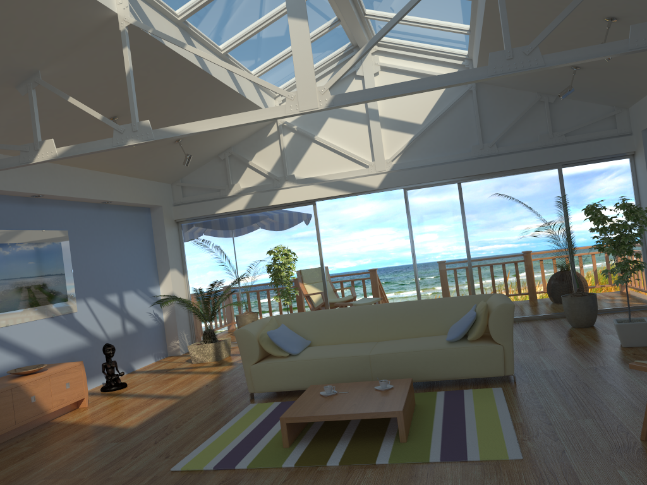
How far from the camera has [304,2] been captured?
3947 millimetres

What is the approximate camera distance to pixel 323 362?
4820 mm

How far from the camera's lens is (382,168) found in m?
7.79

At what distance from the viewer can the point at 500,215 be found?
7473 mm

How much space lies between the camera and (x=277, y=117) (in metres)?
3.99

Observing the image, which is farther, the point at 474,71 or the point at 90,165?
the point at 90,165

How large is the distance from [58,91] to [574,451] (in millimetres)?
4381

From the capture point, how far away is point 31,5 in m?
3.79

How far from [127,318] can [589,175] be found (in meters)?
6.30

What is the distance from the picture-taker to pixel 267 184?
26.9 ft

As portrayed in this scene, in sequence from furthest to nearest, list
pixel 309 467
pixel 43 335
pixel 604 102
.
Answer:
pixel 604 102, pixel 43 335, pixel 309 467

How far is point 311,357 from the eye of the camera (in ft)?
16.0

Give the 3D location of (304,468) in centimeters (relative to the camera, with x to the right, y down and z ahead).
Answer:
(-11, 132, 327)

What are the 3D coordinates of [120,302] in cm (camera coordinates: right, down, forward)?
(-262, 77, 723)

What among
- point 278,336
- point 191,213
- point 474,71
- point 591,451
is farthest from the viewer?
point 191,213

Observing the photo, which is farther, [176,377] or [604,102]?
[604,102]

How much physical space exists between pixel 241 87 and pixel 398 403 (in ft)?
15.1

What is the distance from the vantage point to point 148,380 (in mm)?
6565

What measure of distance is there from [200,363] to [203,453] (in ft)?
11.9

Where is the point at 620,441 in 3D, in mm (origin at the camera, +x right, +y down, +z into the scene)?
(1638, 1097, 3093)

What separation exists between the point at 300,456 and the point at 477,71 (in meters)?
2.72

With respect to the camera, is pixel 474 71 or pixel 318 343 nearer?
pixel 474 71

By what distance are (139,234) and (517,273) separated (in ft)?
17.1
